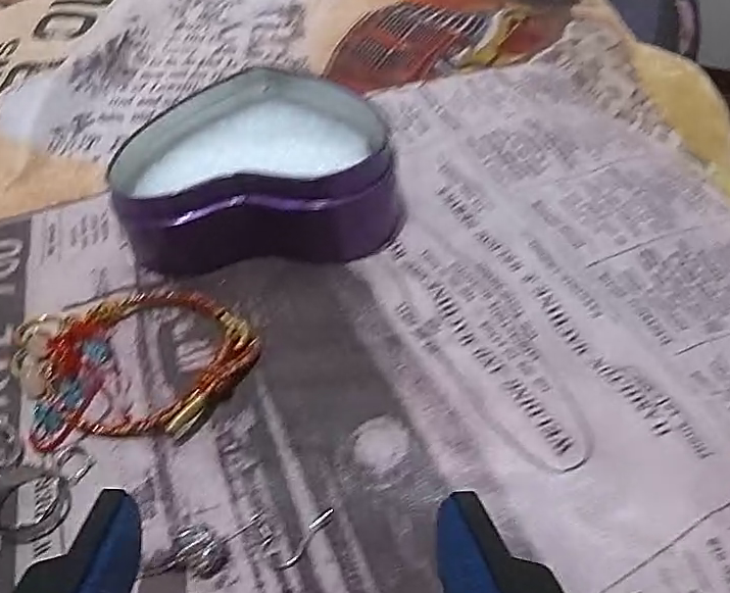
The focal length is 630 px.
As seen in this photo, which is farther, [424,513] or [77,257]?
[77,257]

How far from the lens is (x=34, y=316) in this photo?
7.64 inches

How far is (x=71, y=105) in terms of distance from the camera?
0.894 feet

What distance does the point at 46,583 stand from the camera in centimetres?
7.7

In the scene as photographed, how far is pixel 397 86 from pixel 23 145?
7.19 inches

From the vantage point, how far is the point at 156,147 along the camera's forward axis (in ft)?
0.739

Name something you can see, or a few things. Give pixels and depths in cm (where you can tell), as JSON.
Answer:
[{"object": "wire hook", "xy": [306, 539]}, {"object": "silver charm", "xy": [198, 550], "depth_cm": 12.6}]

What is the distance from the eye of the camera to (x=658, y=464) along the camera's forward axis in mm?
134

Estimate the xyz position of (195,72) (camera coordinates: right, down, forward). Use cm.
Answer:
(-8.0, -11.1, 29.0)

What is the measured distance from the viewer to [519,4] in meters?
0.536

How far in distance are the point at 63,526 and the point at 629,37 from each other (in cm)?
58.1

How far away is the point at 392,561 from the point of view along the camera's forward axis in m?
0.122

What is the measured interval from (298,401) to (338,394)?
10 millimetres

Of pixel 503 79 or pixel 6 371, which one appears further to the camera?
pixel 503 79

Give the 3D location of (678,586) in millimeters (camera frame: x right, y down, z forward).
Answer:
(68, 58, 111)

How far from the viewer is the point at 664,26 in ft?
3.802

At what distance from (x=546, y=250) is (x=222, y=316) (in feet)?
0.352
